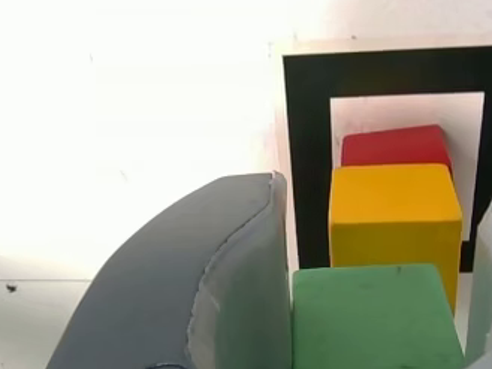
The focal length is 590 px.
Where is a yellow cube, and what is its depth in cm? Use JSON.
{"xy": [395, 214], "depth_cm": 18.1}
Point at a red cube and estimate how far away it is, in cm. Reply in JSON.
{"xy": [395, 145], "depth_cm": 23.1}
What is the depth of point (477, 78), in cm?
22.9
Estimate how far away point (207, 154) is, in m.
0.258
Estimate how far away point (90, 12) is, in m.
0.230
